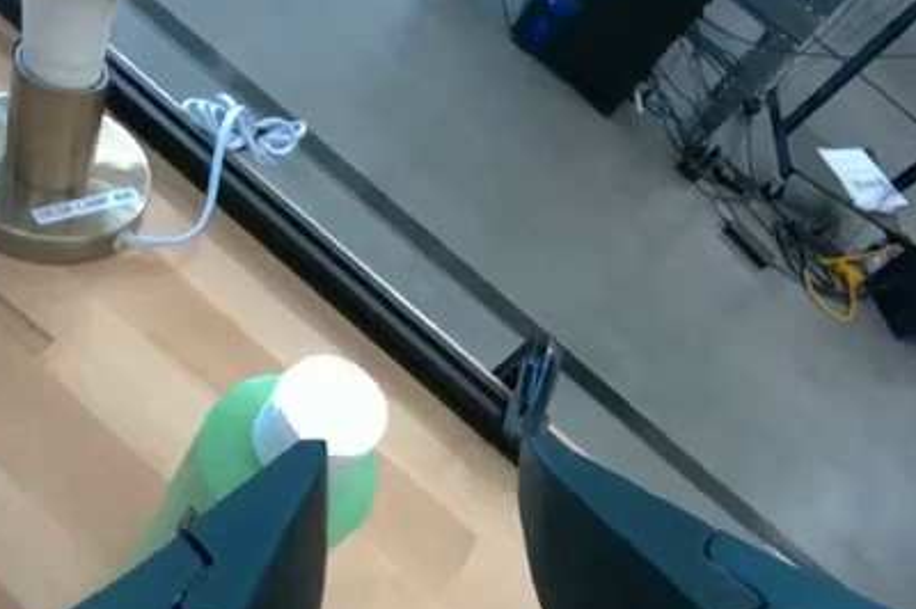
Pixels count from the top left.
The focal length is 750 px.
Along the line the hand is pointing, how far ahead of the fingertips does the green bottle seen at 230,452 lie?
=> 2.7 in
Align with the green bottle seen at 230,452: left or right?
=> left
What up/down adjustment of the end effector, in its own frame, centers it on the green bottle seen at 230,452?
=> down by 1.3 in
